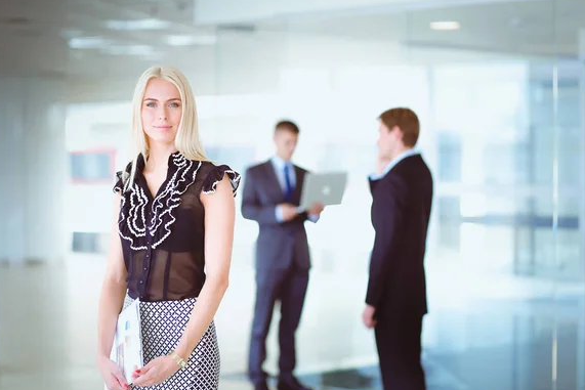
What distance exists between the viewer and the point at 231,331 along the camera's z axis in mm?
6892

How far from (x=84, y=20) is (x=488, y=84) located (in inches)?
119

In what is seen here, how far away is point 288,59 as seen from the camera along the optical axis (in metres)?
6.68

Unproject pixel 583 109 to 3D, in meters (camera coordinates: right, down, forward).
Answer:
(1.79, -0.53, 5.81)

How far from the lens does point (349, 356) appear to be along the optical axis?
655cm

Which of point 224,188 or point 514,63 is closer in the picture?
point 224,188

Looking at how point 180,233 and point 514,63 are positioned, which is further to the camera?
point 514,63

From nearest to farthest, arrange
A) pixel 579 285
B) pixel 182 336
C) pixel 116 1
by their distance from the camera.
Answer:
pixel 182 336, pixel 579 285, pixel 116 1

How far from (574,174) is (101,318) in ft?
12.6

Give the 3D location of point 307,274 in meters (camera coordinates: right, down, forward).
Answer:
(0.11, 0.56, 6.55)

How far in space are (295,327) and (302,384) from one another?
16.3 inches

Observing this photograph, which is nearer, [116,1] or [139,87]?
[139,87]

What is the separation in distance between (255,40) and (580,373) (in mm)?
3186

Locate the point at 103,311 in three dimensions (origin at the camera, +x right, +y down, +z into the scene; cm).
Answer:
(-56, 35, 281)

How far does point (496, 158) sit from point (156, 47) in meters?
2.62

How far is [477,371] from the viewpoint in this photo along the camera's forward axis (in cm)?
612

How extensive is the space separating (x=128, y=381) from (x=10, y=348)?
194 inches

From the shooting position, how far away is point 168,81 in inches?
107

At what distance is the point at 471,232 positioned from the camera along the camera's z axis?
6168mm

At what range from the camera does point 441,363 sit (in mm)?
6224

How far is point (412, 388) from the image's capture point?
480 centimetres

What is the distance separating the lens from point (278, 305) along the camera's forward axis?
6.70 m

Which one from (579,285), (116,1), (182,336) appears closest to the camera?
(182,336)
